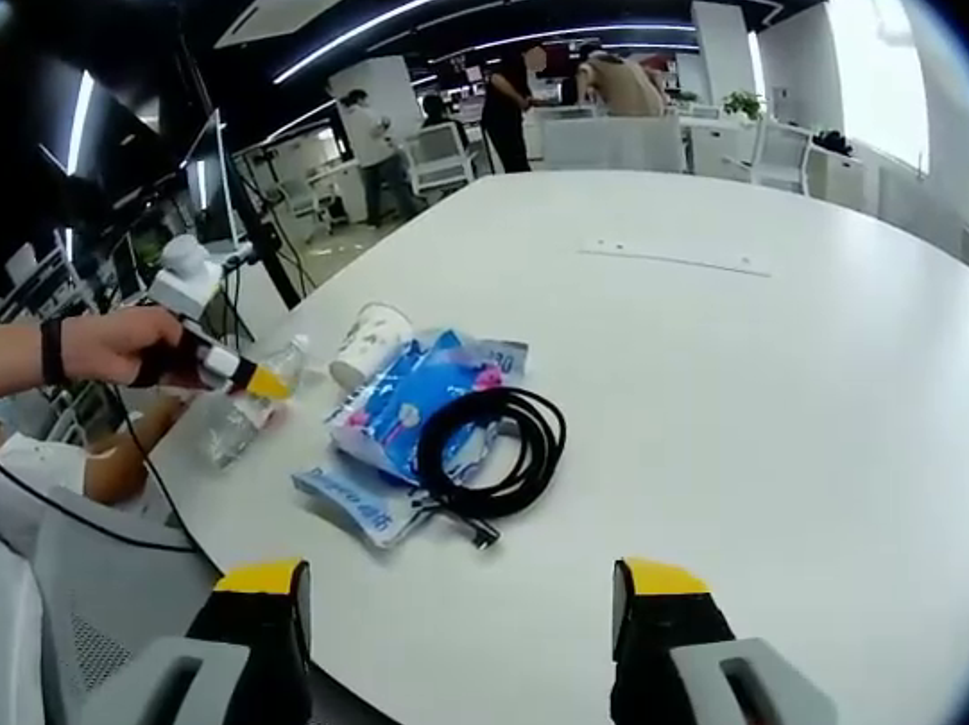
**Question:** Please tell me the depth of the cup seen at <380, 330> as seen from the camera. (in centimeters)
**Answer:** 36.8

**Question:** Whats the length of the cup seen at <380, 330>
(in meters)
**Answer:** 0.094

